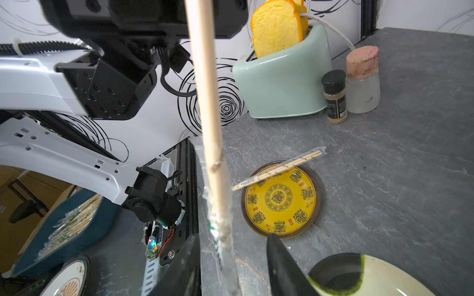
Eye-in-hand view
Question: After going 5.6 inches forward, am I still short of the yellow plate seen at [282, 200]?
Answer: yes

Question: need to line the fingers up with the yellow plate, which way, left or right?
Answer: Looks like right.

